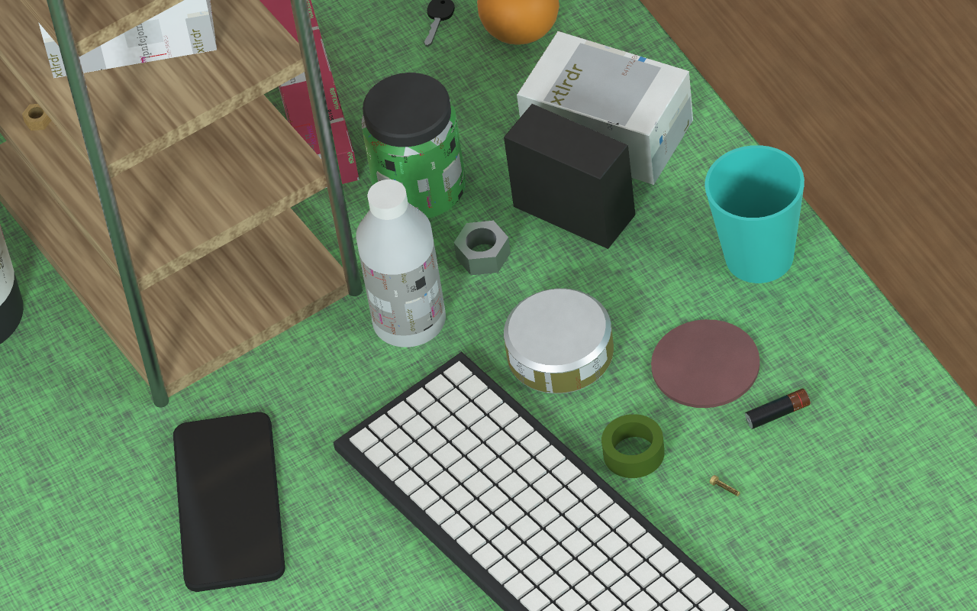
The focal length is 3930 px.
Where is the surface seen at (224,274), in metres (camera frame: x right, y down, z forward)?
(-0.214, -0.025, 3.180)

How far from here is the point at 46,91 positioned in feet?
9.710

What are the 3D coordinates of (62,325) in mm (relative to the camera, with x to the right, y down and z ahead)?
(-345, 16, 3182)

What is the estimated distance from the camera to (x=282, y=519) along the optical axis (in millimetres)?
3037

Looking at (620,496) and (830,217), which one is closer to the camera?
(620,496)

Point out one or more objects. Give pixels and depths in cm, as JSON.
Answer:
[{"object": "key", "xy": [438, 15], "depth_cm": 335.3}, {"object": "cup", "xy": [756, 210], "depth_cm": 315.4}]

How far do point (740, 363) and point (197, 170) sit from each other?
1.482 ft

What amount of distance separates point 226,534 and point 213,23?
39.2 cm

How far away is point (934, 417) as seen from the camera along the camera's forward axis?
303.8 cm

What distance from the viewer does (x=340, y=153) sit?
3.219m

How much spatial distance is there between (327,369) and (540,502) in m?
0.230

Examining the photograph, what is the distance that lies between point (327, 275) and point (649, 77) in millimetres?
309

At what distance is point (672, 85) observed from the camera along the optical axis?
3198 mm

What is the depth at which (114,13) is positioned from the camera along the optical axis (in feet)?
9.245

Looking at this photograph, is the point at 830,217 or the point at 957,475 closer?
the point at 957,475

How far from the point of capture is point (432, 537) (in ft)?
9.842

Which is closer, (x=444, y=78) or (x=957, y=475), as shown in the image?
(x=957, y=475)

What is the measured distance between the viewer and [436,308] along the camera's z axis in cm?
311.7
